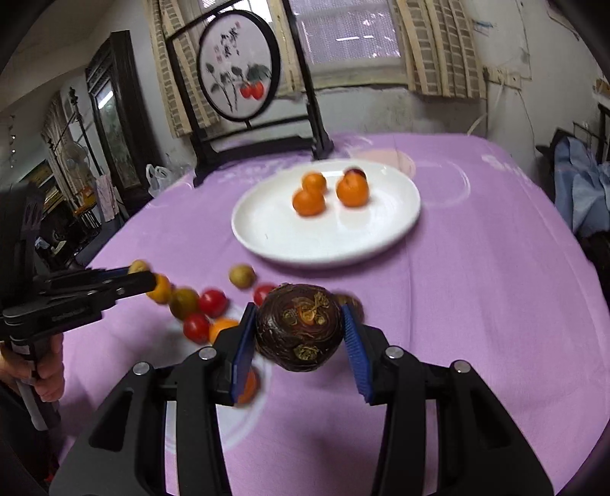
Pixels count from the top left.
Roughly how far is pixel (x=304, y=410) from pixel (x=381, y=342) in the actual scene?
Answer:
10.7 centimetres.
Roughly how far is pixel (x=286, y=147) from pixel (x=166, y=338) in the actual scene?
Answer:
46.4 centimetres.
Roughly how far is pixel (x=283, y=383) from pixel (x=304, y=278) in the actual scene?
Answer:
11.3 centimetres.
